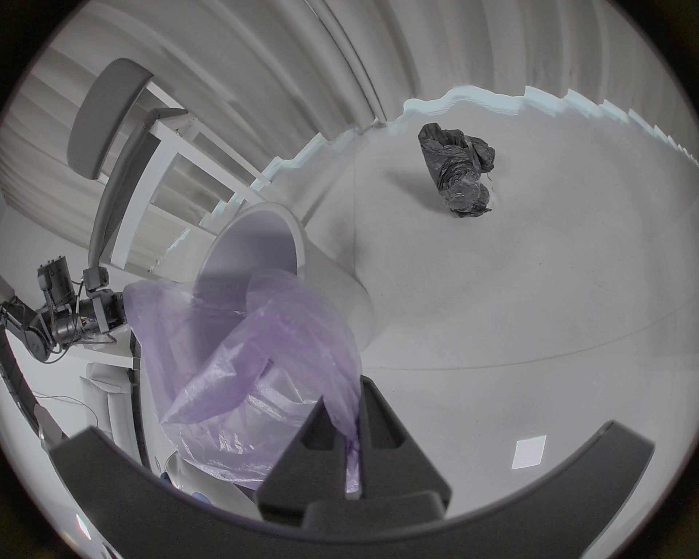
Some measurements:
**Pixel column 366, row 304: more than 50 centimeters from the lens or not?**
no

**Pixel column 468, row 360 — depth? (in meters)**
0.256 meters

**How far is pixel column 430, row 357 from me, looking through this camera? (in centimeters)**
28.6 centimeters

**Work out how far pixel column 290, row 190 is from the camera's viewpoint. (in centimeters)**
61.3 centimeters

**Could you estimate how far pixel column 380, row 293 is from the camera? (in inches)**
14.2 inches

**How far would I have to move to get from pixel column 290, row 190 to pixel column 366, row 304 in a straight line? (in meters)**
0.518 meters

